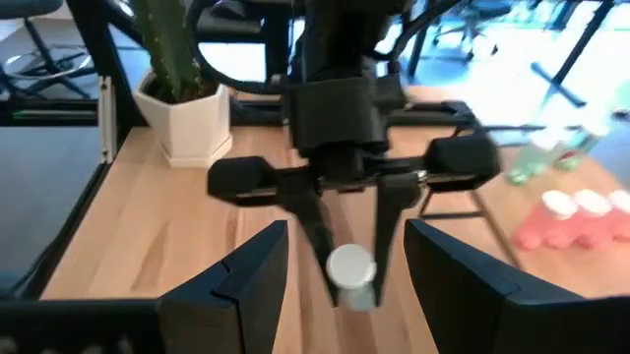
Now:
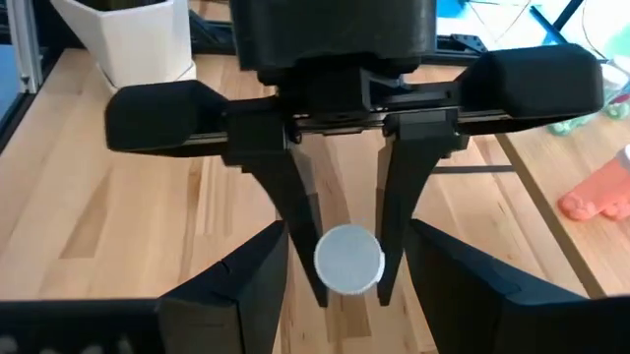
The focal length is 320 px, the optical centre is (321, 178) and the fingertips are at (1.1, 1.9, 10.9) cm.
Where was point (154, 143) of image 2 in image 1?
[233, 193]
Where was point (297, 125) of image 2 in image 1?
[320, 183]
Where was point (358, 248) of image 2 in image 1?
[358, 257]
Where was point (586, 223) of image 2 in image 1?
[535, 252]
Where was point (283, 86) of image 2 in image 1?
[312, 158]
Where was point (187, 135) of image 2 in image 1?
[252, 188]
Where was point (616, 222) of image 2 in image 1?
[558, 251]
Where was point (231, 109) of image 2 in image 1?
[279, 173]
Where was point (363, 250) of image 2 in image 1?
[362, 259]
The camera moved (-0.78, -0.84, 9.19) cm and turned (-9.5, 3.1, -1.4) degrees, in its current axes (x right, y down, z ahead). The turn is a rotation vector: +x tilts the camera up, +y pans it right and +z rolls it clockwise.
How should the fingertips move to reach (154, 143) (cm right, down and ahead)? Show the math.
Same point in image 1: (233, 193)
Lens distortion: small
With the camera's turn undone = (233, 193) rotated by (9.5, -3.1, 1.4) degrees = (214, 137)
Parallax in x = 214 - 154 = 60 px
Pixels from centre = 214 - 321 = -107 px
Depth = (focal length * move right - pixels from centre * move ahead) / parallax = (320 * (-0.78) - (-107) * 9.19) / 60 = (-249.6 - (-983.33)) / 60 = 733.73 / 60 = 12.2 cm
Right of the camera = (x - centre x) * depth / focal length = (154 - 321) * 12.2 / 320 = -6.4 cm
Down from the camera = (y - centre y) * depth / focal length = (143 - 178) * 12.2 / 320 = -1.3 cm
From the fingertips = (right, down, depth) - fingertips = (-6.4, -1.3, 12.2) - (1.1, 1.9, 10.9) = (-7.5, -3.2, 1.3) cm
Between the fingers? no
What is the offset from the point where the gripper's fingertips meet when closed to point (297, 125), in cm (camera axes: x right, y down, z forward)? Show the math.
Same point in image 1: (320, 183)
Lens distortion: small
With the camera's turn undone = (320, 183) rotated by (9.5, -3.1, 1.4) degrees = (303, 129)
Parallax in x = 303 - 297 = 6 px, too small to triangulate
Depth ~ 13.5 cm
Right of the camera = (x - centre x) * depth / focal length = (297 - 321) * 13.5 / 320 = -1.0 cm
Down from the camera = (y - centre y) * depth / focal length = (125 - 178) * 13.5 / 320 = -2.2 cm
From the fingertips = (right, down, depth) - fingertips = (-1.0, -2.2, 13.5) - (1.1, 1.9, 10.9) = (-2.1, -4.1, 2.6) cm
Between the fingers? no
